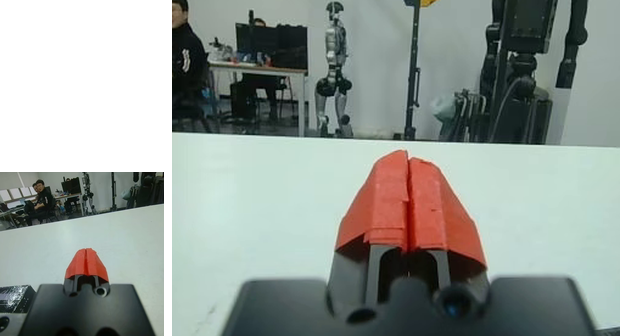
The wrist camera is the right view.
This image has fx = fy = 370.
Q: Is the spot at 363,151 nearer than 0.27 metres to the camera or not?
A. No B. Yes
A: A
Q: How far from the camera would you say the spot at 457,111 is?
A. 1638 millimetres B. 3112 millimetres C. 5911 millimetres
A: B
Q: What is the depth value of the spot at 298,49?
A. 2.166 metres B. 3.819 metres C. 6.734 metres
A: B
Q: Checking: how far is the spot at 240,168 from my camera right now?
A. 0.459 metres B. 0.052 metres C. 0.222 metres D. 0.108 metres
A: A
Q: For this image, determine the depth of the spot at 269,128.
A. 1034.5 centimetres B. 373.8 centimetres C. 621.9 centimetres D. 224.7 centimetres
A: B
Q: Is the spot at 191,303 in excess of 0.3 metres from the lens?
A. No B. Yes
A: A
